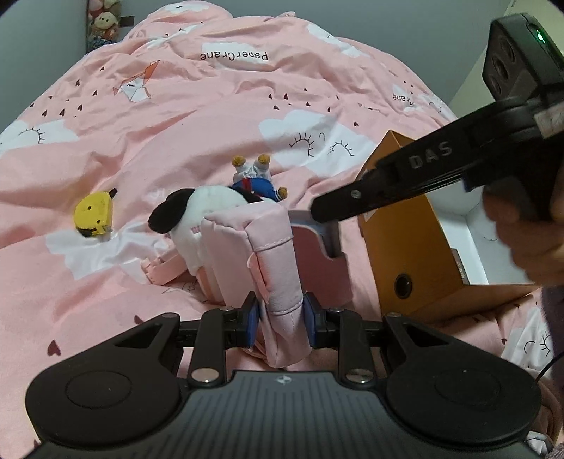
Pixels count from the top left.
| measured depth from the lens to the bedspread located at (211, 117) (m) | 0.374 |
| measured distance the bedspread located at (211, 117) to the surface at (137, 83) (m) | 0.215 |
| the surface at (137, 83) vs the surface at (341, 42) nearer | surface at (137, 83) |
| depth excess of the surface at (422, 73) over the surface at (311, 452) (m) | 1.823 |
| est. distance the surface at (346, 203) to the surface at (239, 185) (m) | 0.188 |
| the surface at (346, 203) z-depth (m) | 0.145 |
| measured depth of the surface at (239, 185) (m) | 0.306 |
